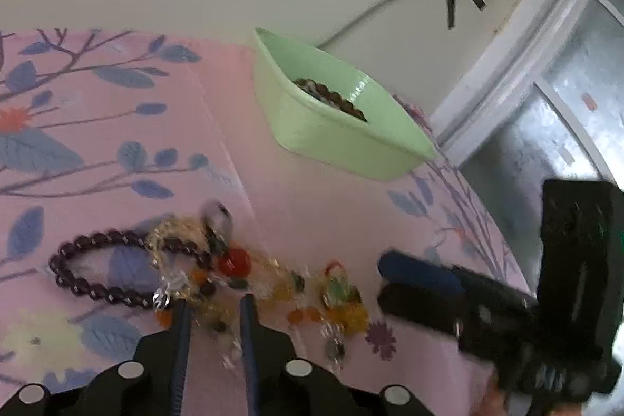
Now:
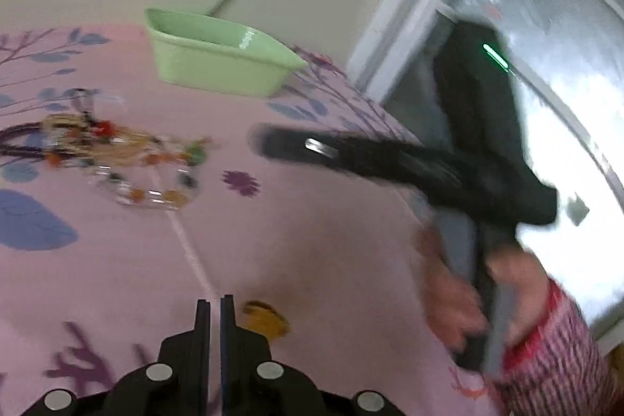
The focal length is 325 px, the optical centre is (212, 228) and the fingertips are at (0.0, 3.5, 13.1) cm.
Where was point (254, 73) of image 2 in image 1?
[388, 159]
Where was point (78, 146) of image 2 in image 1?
[200, 294]
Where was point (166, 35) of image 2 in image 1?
[301, 92]
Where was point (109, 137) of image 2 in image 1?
[243, 279]
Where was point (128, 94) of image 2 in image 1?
[239, 165]
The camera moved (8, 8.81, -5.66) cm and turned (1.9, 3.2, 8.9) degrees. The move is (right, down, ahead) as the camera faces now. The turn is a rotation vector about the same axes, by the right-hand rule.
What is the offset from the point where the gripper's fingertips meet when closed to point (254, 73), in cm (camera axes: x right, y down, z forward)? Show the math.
Match in image 1: (388, 159)
Lens distortion: too large to triangulate
Depth by eye ≈ 30.4 cm
Right of the camera ≈ 4.4 cm
Down from the camera ≈ -15.9 cm
From the fingertips = (right, down, depth) − fingertips = (4.4, -15.9, 30.4) − (0.0, 3.5, 13.1) = (4.4, -19.4, 17.3) cm
Between the fingers? no
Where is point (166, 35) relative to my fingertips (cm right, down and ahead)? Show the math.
Match in image 1: (301, 92)
Lens distortion: too large to triangulate
Depth by eye ≈ 25.3 cm
Right of the camera ≈ -4.1 cm
Down from the camera ≈ -17.3 cm
From the fingertips = (right, down, depth) − fingertips = (-4.1, -17.3, 25.3) − (0.0, 3.5, 13.1) = (-4.1, -20.8, 12.2) cm
Between the fingers? no
